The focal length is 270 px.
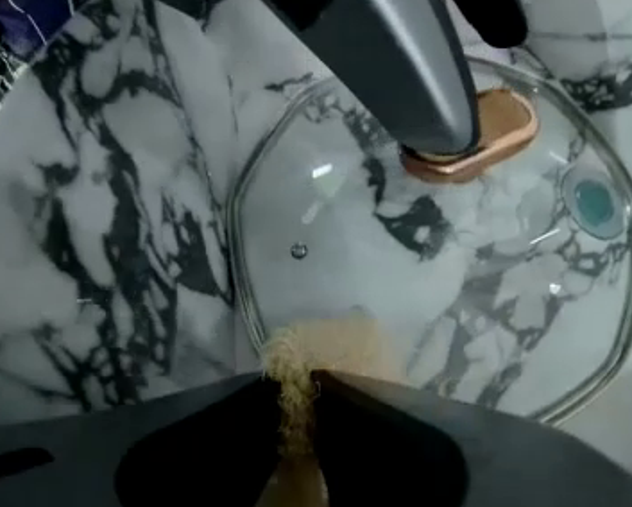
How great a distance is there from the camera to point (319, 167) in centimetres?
20.8

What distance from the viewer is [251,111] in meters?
0.248

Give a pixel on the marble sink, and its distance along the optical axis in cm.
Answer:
(76, 242), 8.0 cm

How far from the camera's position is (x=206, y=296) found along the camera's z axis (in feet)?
0.516

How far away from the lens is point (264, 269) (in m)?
0.191

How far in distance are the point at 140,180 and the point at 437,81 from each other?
0.132m

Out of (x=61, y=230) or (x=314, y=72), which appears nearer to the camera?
(x=61, y=230)

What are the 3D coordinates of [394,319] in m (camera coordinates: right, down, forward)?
(0.048, 0.041, 0.162)

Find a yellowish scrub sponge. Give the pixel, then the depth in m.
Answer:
(298,377), 0.107 m

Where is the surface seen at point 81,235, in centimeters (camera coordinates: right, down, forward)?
(-8.9, -0.6, 8.2)

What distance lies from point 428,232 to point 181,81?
0.201 m

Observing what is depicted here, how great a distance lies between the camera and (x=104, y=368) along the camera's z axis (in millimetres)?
83

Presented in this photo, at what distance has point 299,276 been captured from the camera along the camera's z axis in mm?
184

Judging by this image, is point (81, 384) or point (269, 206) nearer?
point (81, 384)

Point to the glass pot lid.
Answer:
(435, 257)

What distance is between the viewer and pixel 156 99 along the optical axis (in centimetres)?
13.1

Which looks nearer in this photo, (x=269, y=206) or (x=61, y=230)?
(x=61, y=230)

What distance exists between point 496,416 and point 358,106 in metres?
0.236

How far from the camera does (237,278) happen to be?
0.615 feet

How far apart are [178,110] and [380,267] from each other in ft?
0.555

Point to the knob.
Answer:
[480,131]
